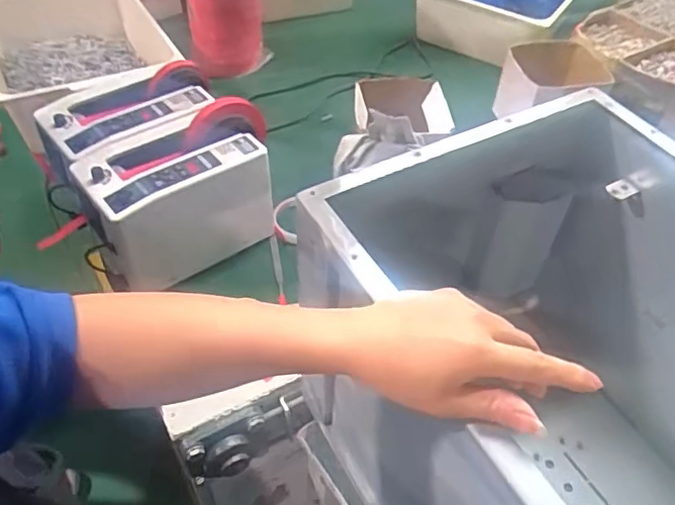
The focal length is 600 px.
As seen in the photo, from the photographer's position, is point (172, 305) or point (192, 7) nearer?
point (172, 305)

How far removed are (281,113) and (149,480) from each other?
0.839m

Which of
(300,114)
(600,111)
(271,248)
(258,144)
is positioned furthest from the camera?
(300,114)

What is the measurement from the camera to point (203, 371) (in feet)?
1.165

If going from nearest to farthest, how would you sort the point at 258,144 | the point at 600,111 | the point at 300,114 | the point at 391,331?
the point at 391,331 → the point at 600,111 → the point at 258,144 → the point at 300,114

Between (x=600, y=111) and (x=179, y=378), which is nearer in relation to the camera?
(x=179, y=378)

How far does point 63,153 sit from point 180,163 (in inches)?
6.21

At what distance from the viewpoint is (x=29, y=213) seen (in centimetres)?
113.4

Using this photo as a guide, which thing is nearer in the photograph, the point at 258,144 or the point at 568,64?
the point at 258,144

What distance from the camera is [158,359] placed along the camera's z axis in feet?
1.158

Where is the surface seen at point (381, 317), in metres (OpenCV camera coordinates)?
(0.025, 0.038, 0.345)

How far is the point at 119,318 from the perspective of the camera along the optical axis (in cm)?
36.0

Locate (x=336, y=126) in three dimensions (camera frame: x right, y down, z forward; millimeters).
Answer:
(-1, -204, 967)

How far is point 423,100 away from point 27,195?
29.65 inches

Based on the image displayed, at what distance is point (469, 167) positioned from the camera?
517 mm

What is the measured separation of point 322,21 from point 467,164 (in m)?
0.843

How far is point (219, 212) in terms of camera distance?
2.448ft

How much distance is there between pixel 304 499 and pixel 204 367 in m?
0.576

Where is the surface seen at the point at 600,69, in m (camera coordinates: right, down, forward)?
(0.403, -0.281, 0.914)

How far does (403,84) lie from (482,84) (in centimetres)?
38.8

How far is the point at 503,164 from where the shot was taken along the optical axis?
0.545 metres

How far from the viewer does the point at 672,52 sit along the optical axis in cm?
99.8

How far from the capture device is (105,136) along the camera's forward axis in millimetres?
751
